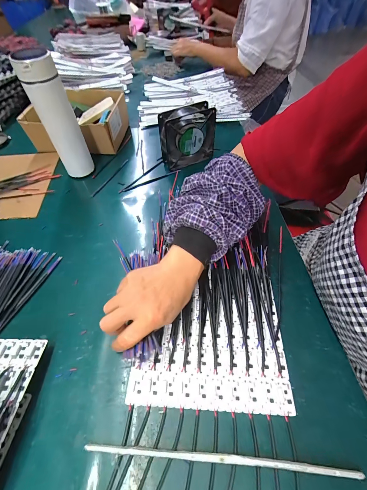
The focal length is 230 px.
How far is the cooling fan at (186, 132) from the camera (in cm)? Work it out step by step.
Edges: (187, 106), (186, 167)
True span: about 13.9 cm
Apparent span = sqrt((187 - 186)^2 + (167 - 106)^2) = 61 px
Distance from the camera = focal length * true span / apparent span = 230 * 13.9 / 61 = 52.4 cm
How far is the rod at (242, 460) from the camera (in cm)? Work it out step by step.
Edges: (84, 445), (364, 475)
True span: about 29.1 cm
Apparent span = sqrt((364 - 84)^2 + (475 - 445)^2) = 282 px
Distance from the camera = focal length * true span / apparent span = 230 * 29.1 / 282 = 23.7 cm
